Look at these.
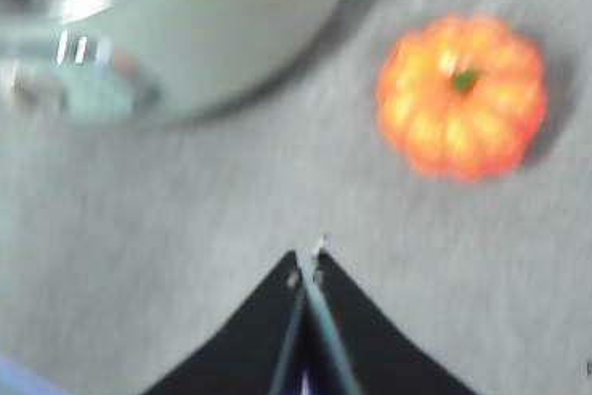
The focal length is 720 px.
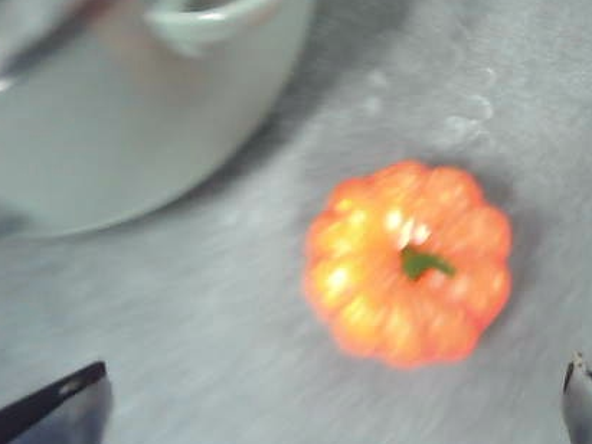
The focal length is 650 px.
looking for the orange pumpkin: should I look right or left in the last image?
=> Right.
